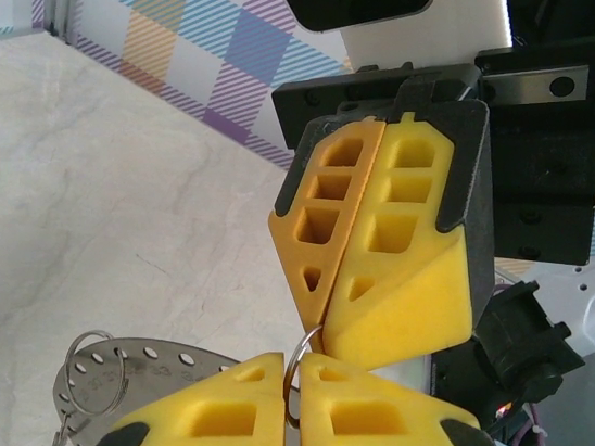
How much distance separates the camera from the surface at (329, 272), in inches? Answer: 3.8 inches
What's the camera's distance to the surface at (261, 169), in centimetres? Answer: 63.8 centimetres
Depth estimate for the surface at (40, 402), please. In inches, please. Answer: 11.7 inches
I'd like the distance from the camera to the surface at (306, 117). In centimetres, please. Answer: 15.2 centimetres
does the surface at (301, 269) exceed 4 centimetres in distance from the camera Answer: yep
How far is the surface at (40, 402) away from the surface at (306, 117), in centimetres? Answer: 28.7 centimetres
